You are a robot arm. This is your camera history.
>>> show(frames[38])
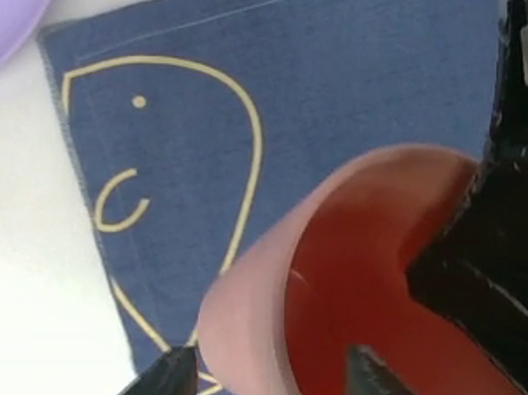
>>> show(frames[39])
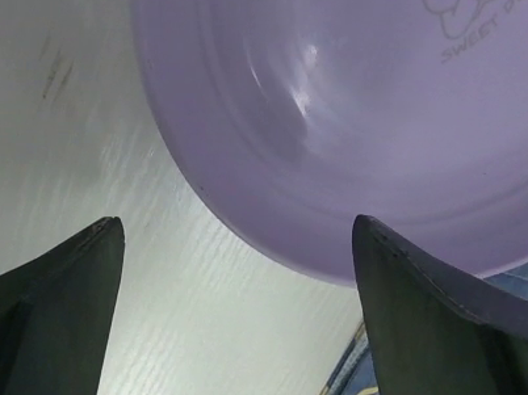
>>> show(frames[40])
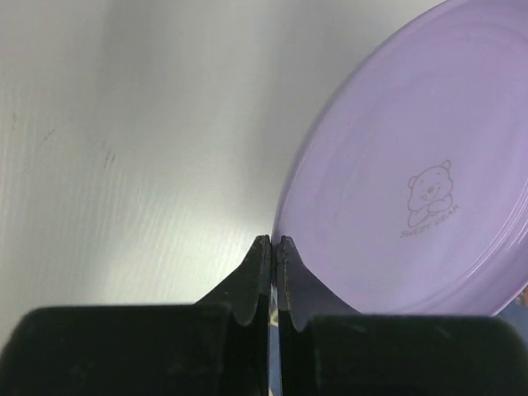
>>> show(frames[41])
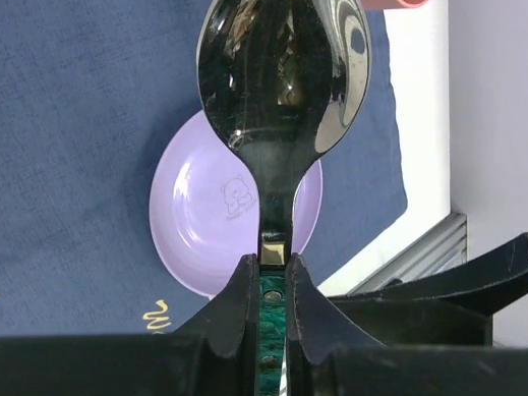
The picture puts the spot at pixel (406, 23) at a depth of 50.9 cm.
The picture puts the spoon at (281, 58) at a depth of 10.1 cm.
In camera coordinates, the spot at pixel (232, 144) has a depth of 11.3 cm.
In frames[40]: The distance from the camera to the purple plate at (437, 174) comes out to 17.1 cm.
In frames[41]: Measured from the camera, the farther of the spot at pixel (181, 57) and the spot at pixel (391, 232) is the spot at pixel (391, 232).
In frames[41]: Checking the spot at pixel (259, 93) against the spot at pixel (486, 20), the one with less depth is the spot at pixel (259, 93).
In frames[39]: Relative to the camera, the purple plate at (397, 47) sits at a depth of 15.8 cm.
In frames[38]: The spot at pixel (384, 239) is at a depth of 21.7 cm.
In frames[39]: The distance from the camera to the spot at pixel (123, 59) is 13.9 cm.
